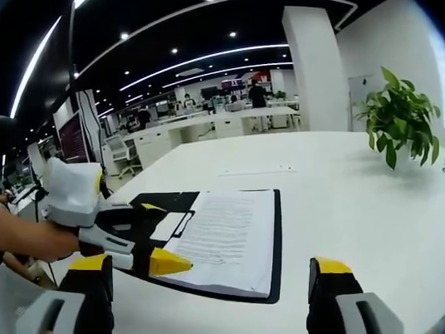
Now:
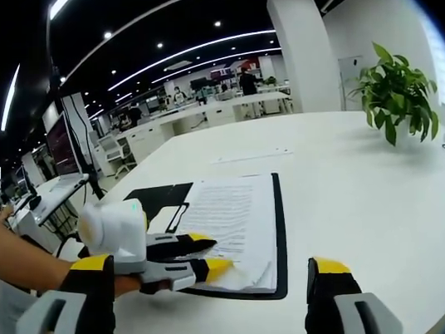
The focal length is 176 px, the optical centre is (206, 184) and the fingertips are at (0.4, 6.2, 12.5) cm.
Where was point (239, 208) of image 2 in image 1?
[241, 219]
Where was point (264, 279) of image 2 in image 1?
[260, 285]
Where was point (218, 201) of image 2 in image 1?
[222, 211]
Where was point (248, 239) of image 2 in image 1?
[247, 248]
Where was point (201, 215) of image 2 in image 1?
[205, 223]
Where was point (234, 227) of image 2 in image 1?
[235, 236]
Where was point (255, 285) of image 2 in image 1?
[252, 289]
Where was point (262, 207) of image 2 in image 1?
[263, 220]
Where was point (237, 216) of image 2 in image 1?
[238, 226]
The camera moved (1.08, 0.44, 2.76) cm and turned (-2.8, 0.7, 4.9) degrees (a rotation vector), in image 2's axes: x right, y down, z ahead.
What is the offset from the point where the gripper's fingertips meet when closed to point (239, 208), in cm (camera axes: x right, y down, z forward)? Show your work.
Match in image 1: (241, 219)
Lens distortion: small
Corrected for the turn = (241, 219) rotated by (2.8, -0.7, -4.9) degrees = (241, 207)
Shift in x = 241 − 239 = 2 px, too small to triangulate
Estimated depth ≈ 34.1 cm
Right of the camera = (x − centre x) × depth ÷ focal length = (239 − 206) × 34.1 ÷ 176 = 6.4 cm
Down from the camera = (y − centre y) × depth ÷ focal length = (208 − 184) × 34.1 ÷ 176 = 4.7 cm
From the fingertips = (right, down, depth) − fingertips = (6.4, 4.7, 34.1) − (0.4, 6.2, 12.5) = (6.0, -1.5, 21.6) cm
Between the fingers? no
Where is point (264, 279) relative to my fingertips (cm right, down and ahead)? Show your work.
Match in image 1: (260, 285)
Lens distortion: too large to triangulate
Estimated depth ≈ 19.7 cm
Right of the camera ≈ 7.5 cm
Down from the camera ≈ 12.4 cm
From the fingertips = (right, down, depth) − fingertips = (7.5, 12.4, 19.7) − (0.4, 6.2, 12.5) = (7.1, 6.2, 7.2) cm
Between the fingers? no
